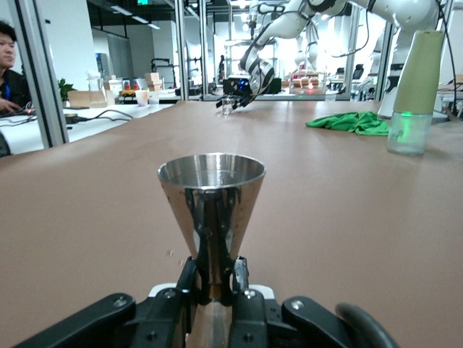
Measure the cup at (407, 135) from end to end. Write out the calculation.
Real size: about 8.4 cm
Opposite edges: (404, 154), (412, 113)
Apparent size = sqrt((412 - 404)^2 + (154 - 113)^2) = 42 px
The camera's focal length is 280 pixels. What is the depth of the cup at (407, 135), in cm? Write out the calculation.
Depth = focal length * real size / apparent size = 280 * 8.4 / 42 = 56.0 cm
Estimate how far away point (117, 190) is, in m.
0.419
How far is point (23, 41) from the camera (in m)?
0.542
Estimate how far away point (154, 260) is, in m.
0.259
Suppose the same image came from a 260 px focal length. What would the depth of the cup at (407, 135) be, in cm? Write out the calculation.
Depth = focal length * real size / apparent size = 260 * 8.4 / 42 = 52.0 cm
